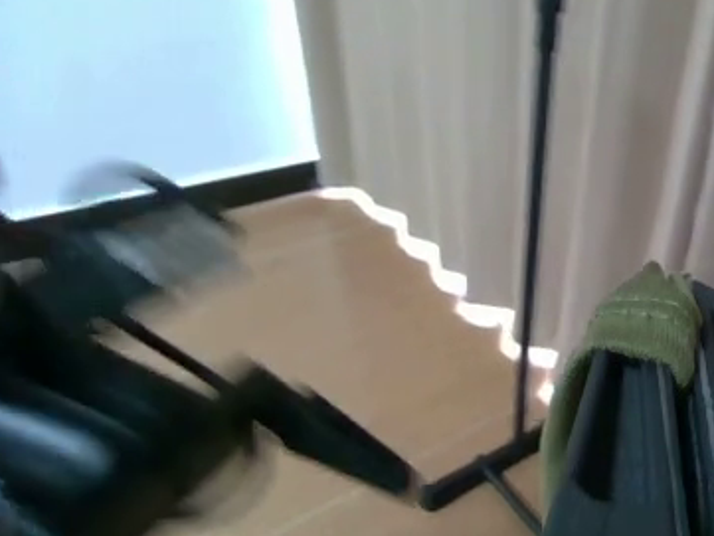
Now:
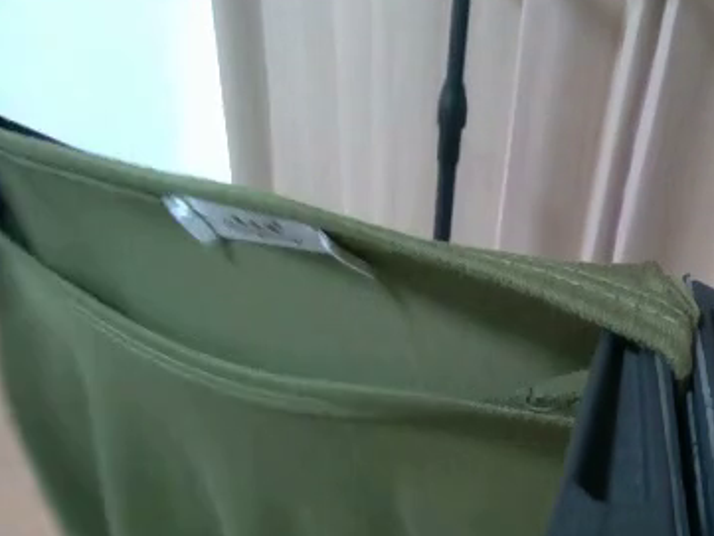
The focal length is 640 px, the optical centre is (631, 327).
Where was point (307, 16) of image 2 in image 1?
out of view
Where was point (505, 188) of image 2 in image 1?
[594, 82]
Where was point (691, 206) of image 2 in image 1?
out of view
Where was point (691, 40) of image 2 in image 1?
out of view
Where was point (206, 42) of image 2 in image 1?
out of view
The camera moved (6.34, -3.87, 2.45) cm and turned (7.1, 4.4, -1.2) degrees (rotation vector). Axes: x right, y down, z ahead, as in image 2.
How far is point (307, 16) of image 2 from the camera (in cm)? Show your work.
In image 1: out of view, so can't triangulate
Depth ≈ 124.4 cm
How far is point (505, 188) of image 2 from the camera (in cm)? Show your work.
In image 1: (594, 82)
Lens distortion: small
Corrected for the turn = (594, 82) rotated by (-7.1, -4.4, 1.2) degrees = (551, 167)
Disparity in x = 551 - 505 = 46 px
Pixels from centre = 551 - 631 = -80 px
Depth = (focal length · move right - pixels from centre · move ahead) / disparity = (640 · 6.34 - (-80) · 2.45) / 46 = (4057.6 - (-196)) / 46 = 4253.6 / 46 = 92.5 cm
